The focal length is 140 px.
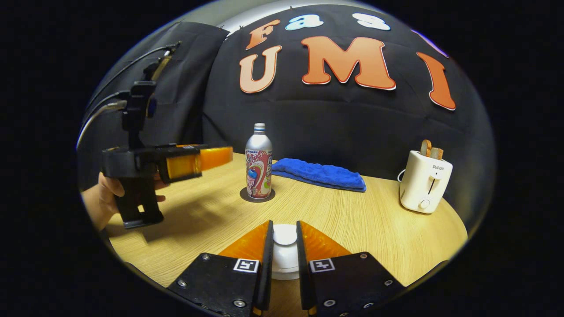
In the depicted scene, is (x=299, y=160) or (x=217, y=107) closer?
(x=299, y=160)

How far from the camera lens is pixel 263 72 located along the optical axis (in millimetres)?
608

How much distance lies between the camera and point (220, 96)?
82.1cm

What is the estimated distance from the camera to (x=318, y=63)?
1.463ft

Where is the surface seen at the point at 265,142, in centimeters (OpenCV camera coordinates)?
(-3.8, -4.8, 30.4)

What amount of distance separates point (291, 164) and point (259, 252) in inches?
18.74

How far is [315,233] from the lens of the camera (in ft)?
0.38

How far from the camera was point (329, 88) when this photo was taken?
1.544 feet

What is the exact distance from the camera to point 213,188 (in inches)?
15.40

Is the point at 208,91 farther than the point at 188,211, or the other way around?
the point at 208,91

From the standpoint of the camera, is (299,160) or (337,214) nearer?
(337,214)

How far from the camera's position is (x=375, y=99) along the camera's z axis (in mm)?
384

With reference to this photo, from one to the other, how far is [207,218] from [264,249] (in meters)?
0.22

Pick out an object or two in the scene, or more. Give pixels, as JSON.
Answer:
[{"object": "white teacup lid", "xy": [285, 234]}]

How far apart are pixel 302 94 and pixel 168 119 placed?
775 mm

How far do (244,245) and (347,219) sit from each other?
0.832ft

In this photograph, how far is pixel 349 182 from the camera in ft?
1.31

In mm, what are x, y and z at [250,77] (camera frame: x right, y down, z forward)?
(-192, -559, 662)
